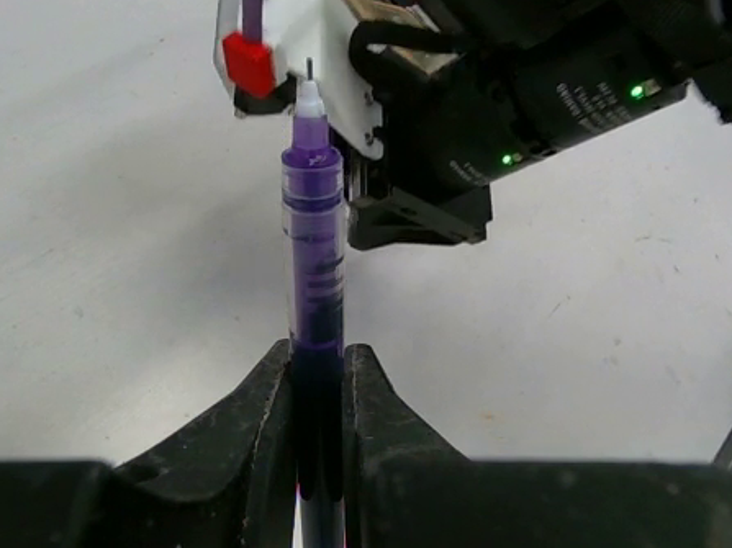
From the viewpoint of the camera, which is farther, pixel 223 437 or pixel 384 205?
pixel 384 205

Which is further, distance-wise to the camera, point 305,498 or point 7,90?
point 7,90

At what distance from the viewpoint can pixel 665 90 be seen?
22.7cm

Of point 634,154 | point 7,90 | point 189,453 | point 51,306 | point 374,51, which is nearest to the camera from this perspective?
point 189,453

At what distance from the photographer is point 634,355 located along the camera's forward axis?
479 mm

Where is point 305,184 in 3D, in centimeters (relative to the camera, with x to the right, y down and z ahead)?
(-0.9, -1.4, 9.9)

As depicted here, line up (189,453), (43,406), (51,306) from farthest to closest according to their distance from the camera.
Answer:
1. (51,306)
2. (43,406)
3. (189,453)

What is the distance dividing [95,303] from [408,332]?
19.3 centimetres

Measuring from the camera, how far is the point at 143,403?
0.35 meters

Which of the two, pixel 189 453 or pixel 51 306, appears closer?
pixel 189 453

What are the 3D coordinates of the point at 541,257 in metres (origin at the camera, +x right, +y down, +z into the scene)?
(0.131, -0.012, 0.486)

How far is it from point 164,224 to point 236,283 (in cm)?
5.8

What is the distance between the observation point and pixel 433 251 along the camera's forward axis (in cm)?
45.5

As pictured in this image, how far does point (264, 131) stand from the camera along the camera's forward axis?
44.8 cm

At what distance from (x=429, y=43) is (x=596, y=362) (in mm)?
289

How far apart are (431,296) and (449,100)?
19.3cm

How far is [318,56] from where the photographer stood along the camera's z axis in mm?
240

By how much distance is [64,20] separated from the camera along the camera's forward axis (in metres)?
0.43

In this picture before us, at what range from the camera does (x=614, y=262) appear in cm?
51.0

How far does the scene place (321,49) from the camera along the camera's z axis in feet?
0.80

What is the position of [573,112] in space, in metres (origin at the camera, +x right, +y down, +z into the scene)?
(0.077, -0.060, 0.242)

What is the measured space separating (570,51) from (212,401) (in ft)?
0.84
